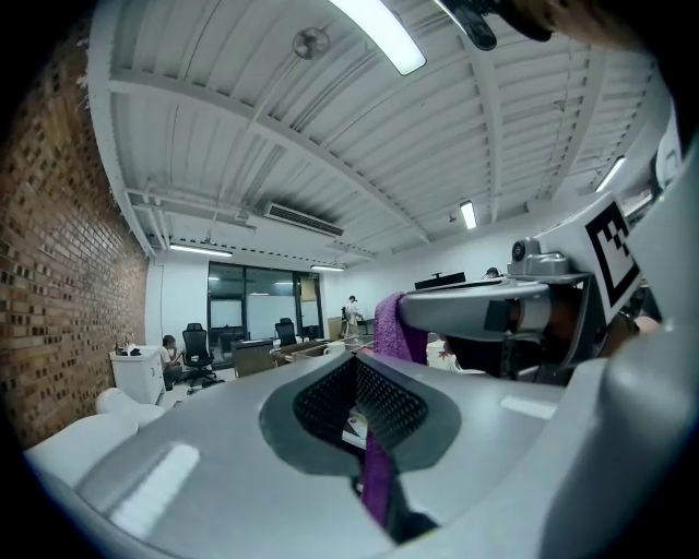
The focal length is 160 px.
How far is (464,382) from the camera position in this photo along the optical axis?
0.061 metres

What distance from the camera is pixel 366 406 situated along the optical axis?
8.7 centimetres

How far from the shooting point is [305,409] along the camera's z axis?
6.4cm

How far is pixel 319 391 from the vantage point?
74mm

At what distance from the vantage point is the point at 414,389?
2.51 inches

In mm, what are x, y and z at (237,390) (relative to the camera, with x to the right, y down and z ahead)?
(-56, 58, 62)

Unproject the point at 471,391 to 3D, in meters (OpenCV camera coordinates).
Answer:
(0.053, 0.052, 0.054)

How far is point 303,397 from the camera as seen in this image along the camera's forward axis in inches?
2.56

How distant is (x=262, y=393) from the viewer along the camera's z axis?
0.063 metres

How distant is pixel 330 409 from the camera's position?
7.9cm

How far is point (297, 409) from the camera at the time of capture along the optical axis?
2.32 inches

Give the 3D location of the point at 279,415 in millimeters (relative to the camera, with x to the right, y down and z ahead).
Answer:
(-28, 56, 50)
